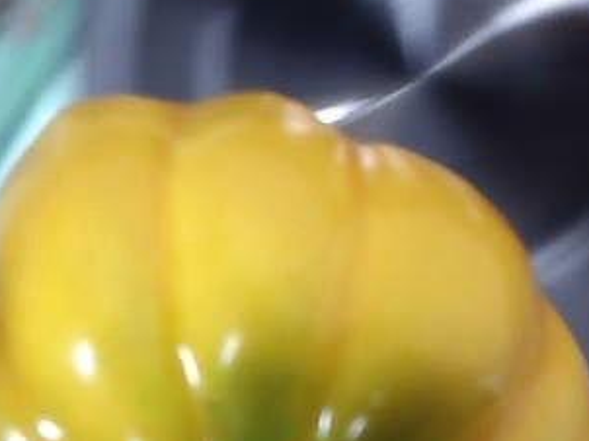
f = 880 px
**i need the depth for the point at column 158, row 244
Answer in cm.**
approx. 7.9 cm

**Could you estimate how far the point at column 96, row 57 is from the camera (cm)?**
approx. 15.6 cm

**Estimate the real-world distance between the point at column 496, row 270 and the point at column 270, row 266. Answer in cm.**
approx. 2.3 cm

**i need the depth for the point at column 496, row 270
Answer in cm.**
approx. 8.6 cm

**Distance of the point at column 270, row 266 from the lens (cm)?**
approx. 7.8 cm

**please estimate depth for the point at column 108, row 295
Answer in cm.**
approx. 7.7 cm

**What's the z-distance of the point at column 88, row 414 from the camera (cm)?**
approx. 7.5 cm

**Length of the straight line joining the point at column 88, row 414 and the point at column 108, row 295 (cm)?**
approx. 1.0 cm

